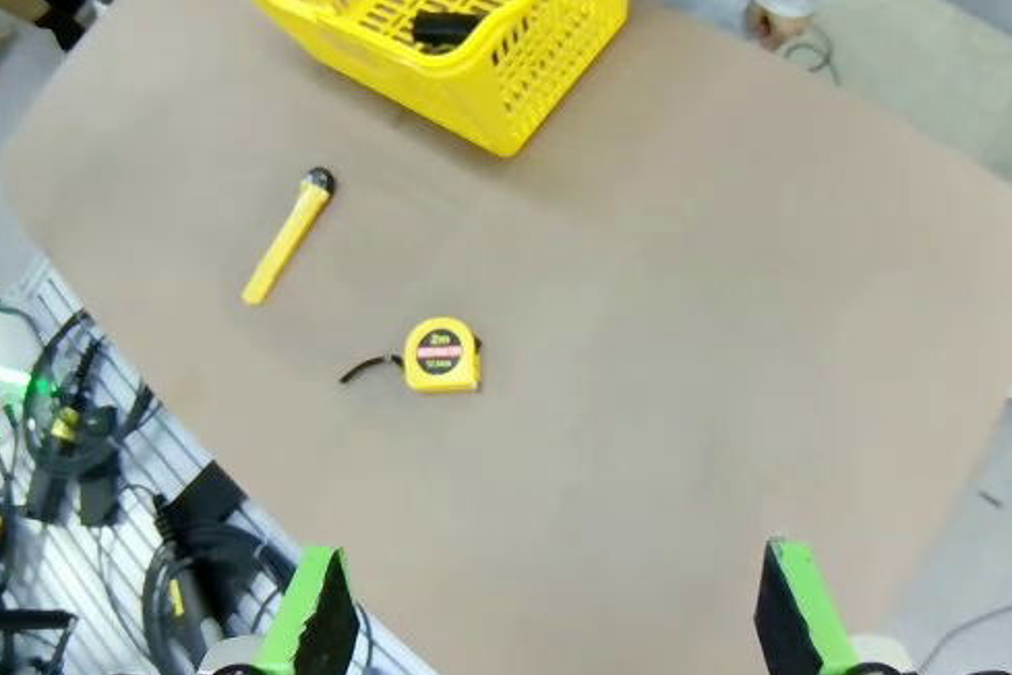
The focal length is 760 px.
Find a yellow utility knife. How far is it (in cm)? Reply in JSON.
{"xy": [284, 239], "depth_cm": 67.1}
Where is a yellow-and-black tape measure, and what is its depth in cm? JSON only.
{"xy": [439, 353], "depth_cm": 59.1}
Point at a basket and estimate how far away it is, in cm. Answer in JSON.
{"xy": [510, 90], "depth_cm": 57.1}
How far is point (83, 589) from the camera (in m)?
0.780
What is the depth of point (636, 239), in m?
0.610
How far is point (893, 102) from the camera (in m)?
1.603
